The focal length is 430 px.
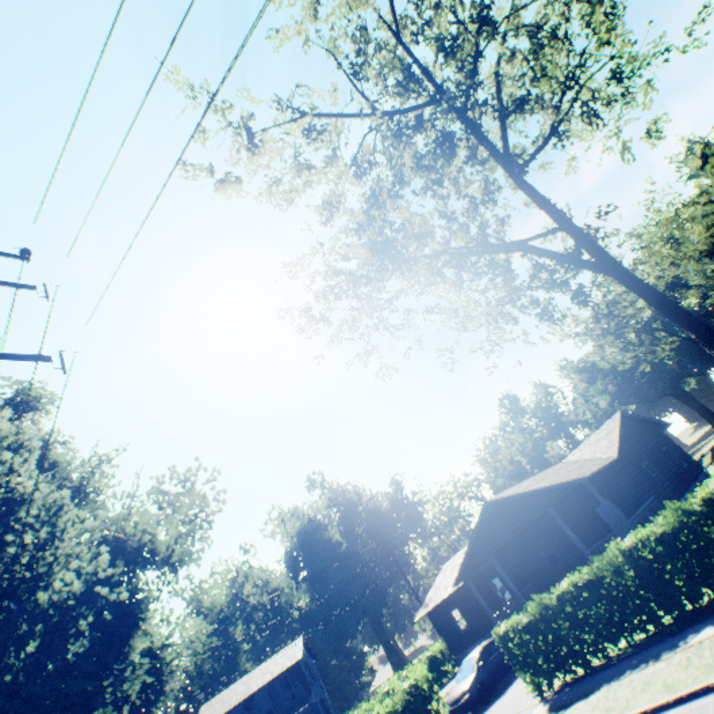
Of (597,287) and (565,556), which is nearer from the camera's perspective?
(597,287)

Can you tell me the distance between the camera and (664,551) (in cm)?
1148

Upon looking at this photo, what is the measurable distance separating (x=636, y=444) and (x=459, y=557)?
17.5 m

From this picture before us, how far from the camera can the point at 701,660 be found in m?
8.90

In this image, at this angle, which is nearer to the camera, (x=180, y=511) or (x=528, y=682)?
(x=528, y=682)

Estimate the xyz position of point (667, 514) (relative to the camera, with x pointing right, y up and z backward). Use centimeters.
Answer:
(838, -422, -1168)

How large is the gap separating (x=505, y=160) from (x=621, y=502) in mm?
20174

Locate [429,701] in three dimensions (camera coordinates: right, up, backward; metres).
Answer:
(3.76, -17.65, -22.66)

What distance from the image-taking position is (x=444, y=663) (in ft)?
117

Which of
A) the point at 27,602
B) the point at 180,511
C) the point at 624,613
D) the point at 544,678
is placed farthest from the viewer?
the point at 180,511

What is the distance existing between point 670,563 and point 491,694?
12.3 metres

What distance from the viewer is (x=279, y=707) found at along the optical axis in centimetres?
4473

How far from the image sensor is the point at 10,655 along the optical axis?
1400cm

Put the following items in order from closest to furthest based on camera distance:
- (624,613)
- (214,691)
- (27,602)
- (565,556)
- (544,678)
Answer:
1. (624,613)
2. (544,678)
3. (27,602)
4. (565,556)
5. (214,691)

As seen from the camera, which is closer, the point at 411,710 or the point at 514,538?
the point at 411,710

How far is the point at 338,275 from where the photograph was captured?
1874 centimetres

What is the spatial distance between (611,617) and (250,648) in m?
82.1

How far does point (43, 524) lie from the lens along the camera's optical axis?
47.7 ft

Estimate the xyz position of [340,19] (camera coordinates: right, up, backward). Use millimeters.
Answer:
(-544, 11267, -14153)

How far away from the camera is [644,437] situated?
1137 inches

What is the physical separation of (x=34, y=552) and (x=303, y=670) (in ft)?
121

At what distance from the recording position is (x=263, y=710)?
134 ft

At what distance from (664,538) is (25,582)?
18.8 metres
